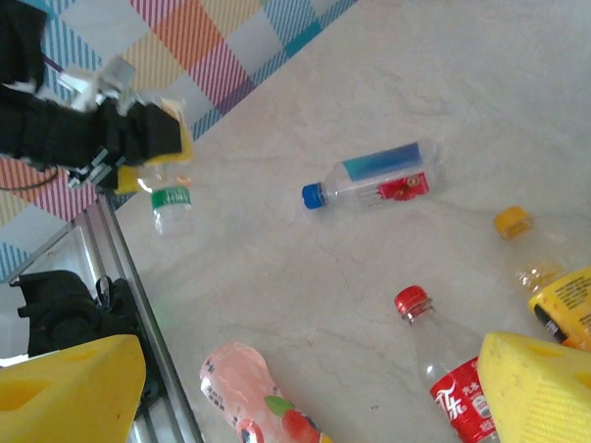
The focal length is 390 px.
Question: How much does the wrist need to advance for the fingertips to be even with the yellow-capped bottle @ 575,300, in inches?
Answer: Approx. 6.1 in.

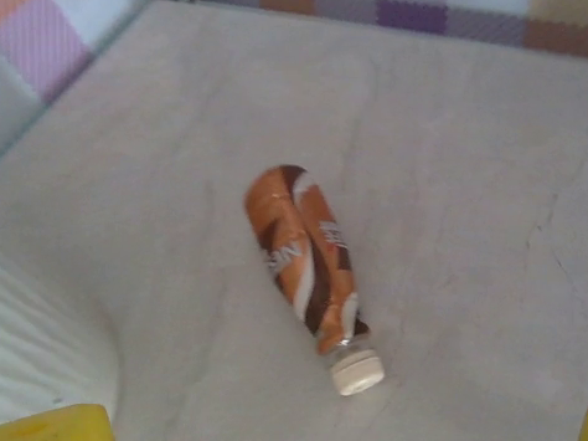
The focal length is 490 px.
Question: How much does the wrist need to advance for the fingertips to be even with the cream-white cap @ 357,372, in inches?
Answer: Approx. 6.6 in.

